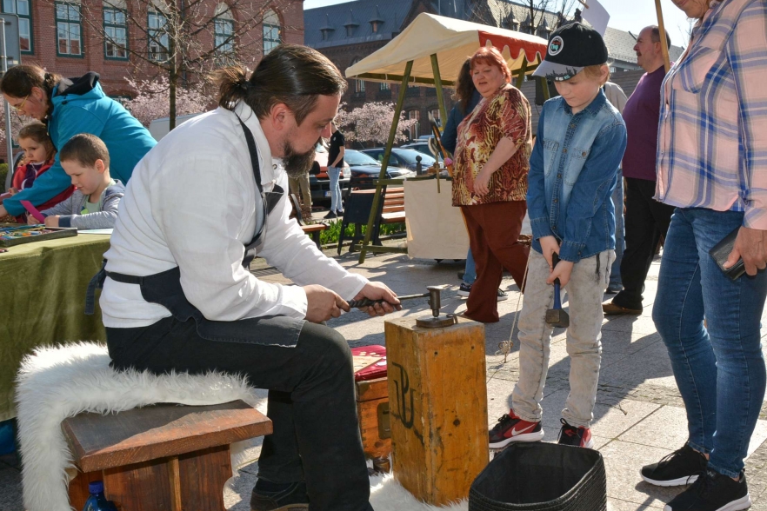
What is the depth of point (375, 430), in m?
3.268
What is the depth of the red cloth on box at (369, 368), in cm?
335.6
